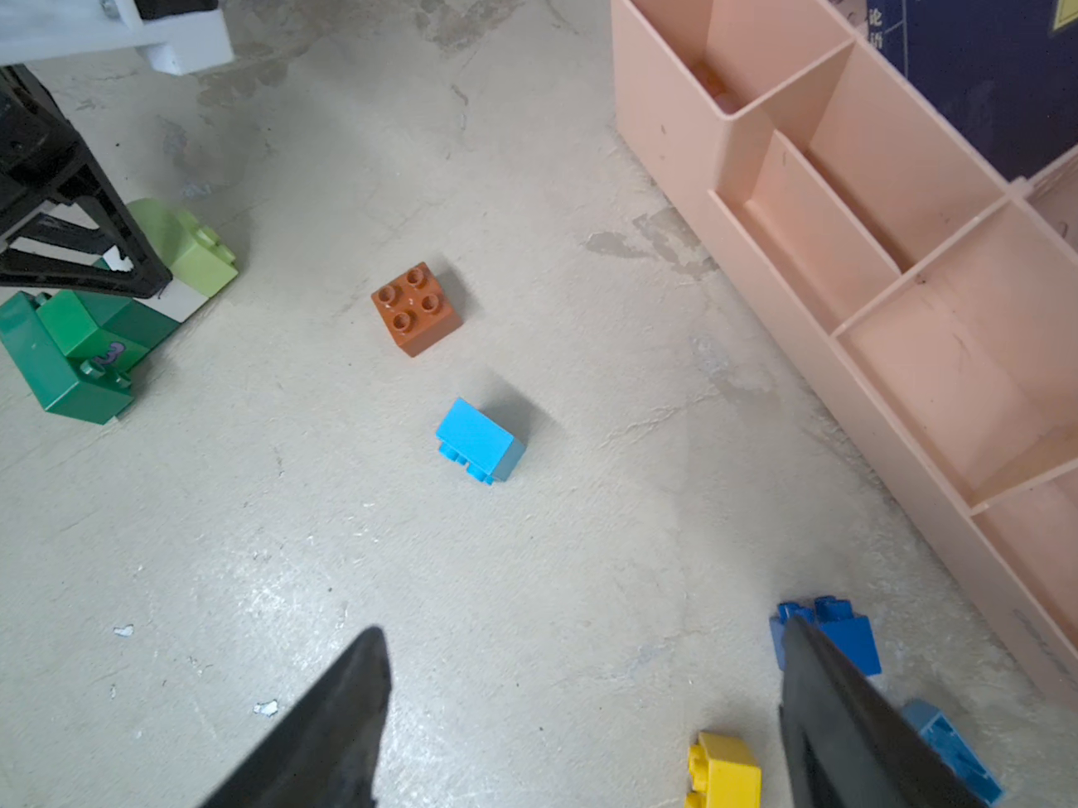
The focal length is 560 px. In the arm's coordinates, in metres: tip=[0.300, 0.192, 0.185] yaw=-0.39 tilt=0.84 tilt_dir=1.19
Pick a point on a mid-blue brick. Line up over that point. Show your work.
Mid-blue brick: at (476, 444)
Going straight down, the gripper lands at: (591, 622)
Gap right in the image ≈ -0.052 m
Gap up in the image ≈ 0.067 m
Image right, in the arm's axes = (cos(yaw), sin(yaw)) = (cos(-0.39), sin(-0.39)) = (0.925, -0.380)
Image up, in the arm's axes = (-sin(yaw), cos(yaw)) = (0.380, 0.925)
Move = gap right * image right + gap up * image up = -0.052 * (0.925, -0.380) + 0.067 * (0.380, 0.925) = (-0.023, 0.082) m
New position = tip + move = (0.300, 0.192) + (-0.023, 0.082) = (0.277, 0.274) m
Distance to move = sqrt((-0.023)^2 + 0.082^2) = 0.085 m
Lined up already (within 0.02 m)? 0.085 >= 0.02, so no
